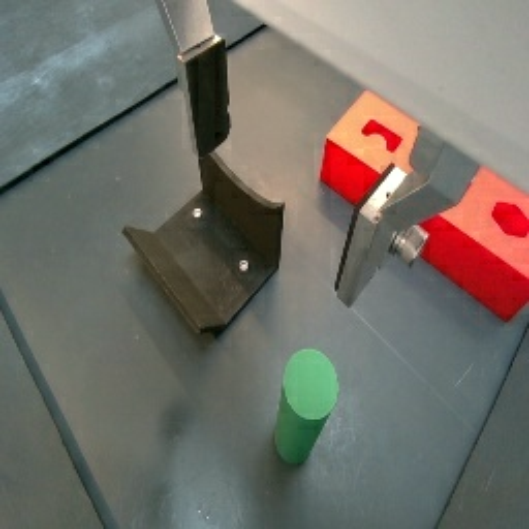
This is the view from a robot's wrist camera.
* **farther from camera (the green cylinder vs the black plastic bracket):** The black plastic bracket.
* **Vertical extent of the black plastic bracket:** 61 mm.
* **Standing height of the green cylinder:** 99 mm.
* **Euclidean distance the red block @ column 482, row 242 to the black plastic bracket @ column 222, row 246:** 253 mm.
